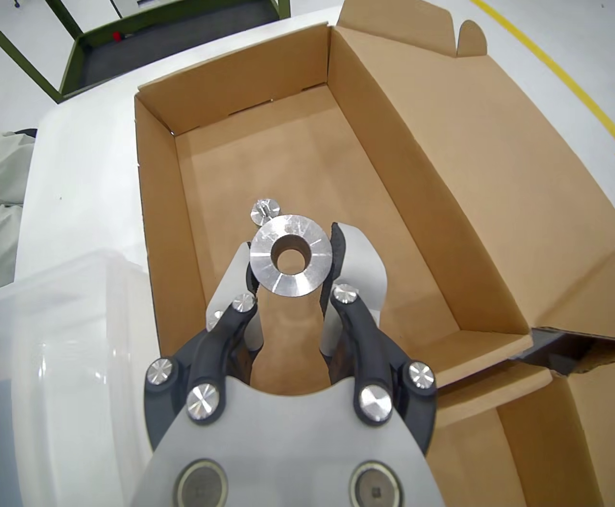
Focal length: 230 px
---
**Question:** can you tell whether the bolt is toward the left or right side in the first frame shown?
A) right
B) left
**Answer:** B

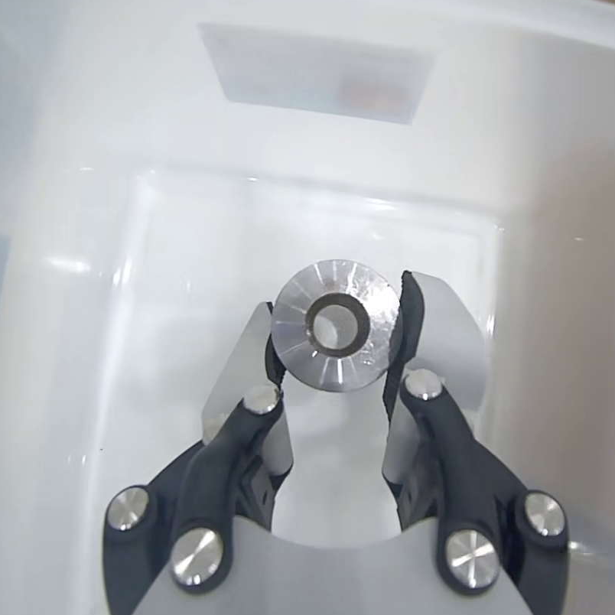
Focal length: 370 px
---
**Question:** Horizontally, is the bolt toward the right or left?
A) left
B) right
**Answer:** B

